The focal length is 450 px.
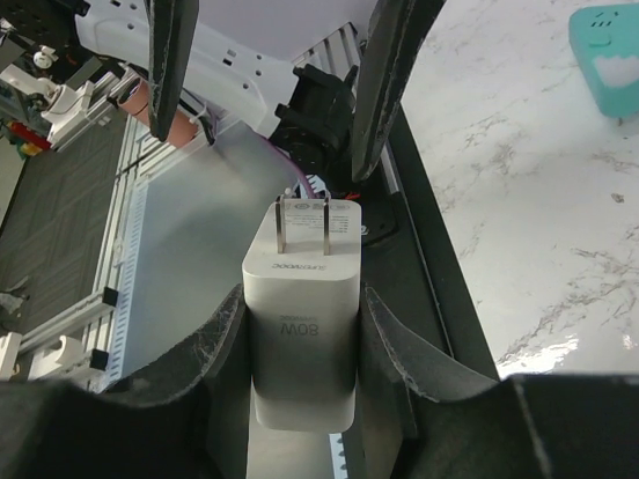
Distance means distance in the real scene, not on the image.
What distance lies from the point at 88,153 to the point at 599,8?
13.482 ft

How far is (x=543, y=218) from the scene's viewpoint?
40.0 centimetres

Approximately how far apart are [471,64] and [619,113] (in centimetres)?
19.7

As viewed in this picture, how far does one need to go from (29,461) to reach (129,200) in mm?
937

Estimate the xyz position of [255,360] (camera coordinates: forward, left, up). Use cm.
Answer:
(12.8, 1.8, -3.4)

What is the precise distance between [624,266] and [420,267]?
0.552 ft

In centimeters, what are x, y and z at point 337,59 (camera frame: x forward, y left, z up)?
(69.1, -2.7, 27.7)

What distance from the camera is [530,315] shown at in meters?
0.37

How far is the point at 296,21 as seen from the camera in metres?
0.71

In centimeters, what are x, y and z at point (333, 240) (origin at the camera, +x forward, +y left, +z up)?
(13.2, -0.4, 0.0)

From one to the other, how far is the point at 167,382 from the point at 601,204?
403 mm

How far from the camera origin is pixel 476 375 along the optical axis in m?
0.08

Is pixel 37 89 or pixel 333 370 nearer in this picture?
pixel 333 370

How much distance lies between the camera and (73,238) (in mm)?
3206

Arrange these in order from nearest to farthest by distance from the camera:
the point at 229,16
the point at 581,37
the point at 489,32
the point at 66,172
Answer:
1. the point at 581,37
2. the point at 489,32
3. the point at 229,16
4. the point at 66,172

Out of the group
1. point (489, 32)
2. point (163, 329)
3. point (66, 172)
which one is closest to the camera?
point (489, 32)

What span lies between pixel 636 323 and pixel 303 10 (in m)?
0.61

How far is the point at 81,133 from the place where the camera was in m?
1.27

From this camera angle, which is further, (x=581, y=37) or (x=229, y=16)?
(x=229, y=16)

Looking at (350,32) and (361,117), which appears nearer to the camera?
(361,117)

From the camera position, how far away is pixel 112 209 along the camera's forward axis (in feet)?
3.02

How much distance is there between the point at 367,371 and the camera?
0.376ft

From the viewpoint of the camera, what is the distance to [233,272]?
612mm
